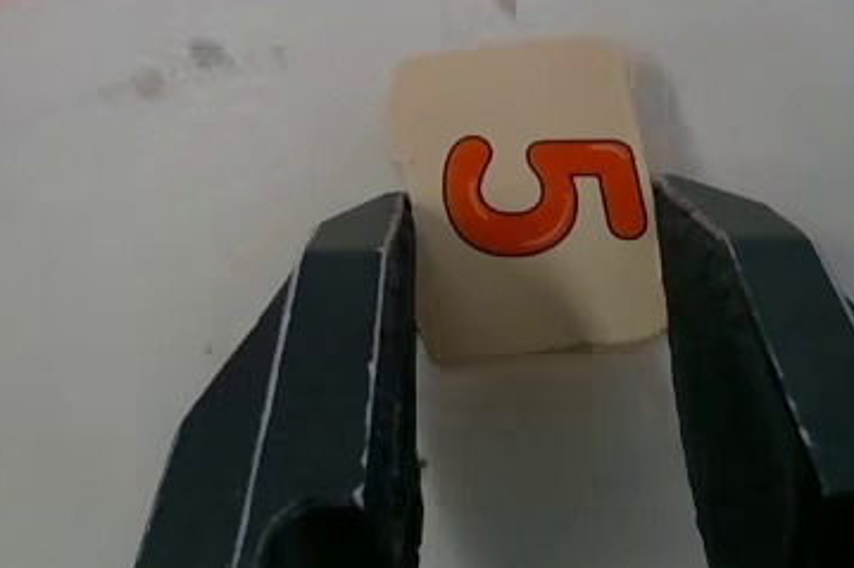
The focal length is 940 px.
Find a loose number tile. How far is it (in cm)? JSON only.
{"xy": [529, 198], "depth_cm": 10.2}
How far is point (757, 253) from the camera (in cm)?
7.8
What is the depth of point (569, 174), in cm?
10.3
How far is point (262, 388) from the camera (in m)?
0.067
